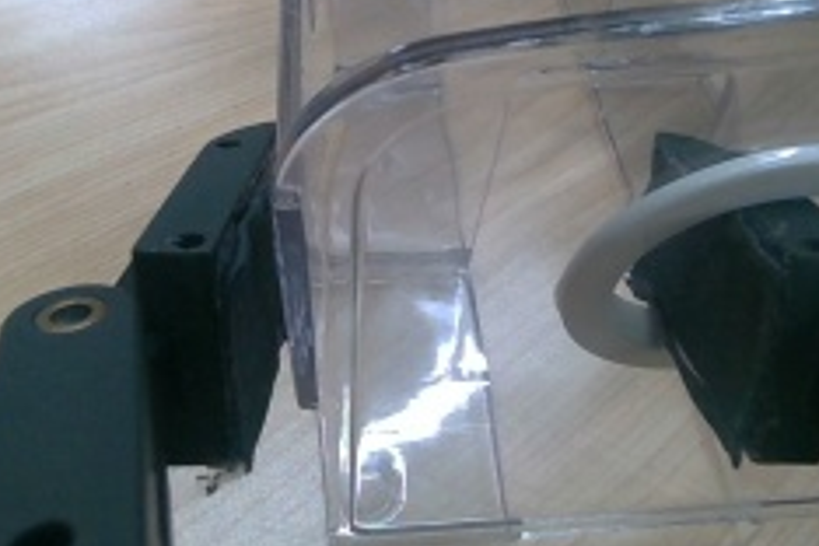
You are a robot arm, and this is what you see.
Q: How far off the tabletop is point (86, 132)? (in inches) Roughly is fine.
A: Approximately 0 in
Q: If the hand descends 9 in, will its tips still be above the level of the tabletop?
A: No
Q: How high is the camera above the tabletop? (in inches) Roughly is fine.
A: Approximately 7 in
